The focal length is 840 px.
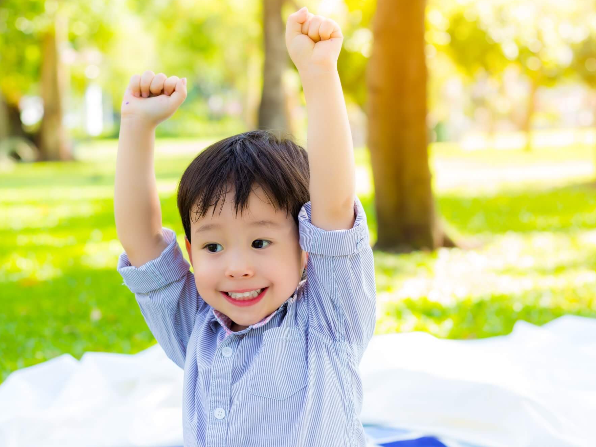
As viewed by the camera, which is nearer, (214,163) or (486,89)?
(214,163)

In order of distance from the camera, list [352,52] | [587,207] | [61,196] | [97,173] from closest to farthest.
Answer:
[587,207], [61,196], [97,173], [352,52]

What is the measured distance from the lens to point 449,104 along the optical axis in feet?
143

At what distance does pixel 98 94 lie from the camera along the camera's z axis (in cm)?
6532

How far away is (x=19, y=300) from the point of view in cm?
533

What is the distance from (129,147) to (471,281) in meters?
4.11

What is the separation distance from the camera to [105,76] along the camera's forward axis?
4679cm

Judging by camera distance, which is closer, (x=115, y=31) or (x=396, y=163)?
(x=396, y=163)

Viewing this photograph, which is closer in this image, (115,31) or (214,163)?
(214,163)

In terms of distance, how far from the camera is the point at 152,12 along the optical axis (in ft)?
88.9

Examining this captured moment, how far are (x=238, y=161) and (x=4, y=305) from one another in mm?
3890

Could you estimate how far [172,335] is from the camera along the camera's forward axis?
2.01m

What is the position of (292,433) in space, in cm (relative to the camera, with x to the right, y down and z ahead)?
(-1, 45, 177)

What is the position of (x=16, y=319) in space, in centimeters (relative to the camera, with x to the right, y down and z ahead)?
(-166, 57, 487)

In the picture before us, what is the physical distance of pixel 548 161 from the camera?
18.4 m

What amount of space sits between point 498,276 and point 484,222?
9.38 ft

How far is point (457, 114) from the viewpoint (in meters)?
42.3

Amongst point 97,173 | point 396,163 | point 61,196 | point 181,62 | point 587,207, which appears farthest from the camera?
point 181,62

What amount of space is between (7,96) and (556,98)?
50.0 m

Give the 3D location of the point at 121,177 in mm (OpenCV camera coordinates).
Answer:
(-416, -109, 1963)

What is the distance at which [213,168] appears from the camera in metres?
1.80

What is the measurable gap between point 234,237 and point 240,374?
0.99 ft

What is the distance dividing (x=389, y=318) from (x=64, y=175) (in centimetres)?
1304
